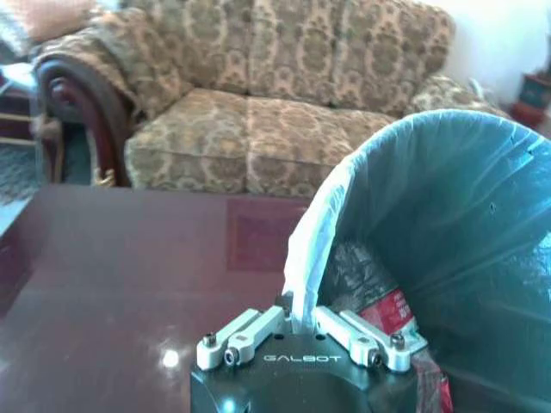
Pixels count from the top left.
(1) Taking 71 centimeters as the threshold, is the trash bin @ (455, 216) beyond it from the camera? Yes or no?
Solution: no
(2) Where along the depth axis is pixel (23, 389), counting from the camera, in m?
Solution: 0.461
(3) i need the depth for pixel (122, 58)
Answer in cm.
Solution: 120.3
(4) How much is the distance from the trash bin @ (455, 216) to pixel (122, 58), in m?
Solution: 1.348
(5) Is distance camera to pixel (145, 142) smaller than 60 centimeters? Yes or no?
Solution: no
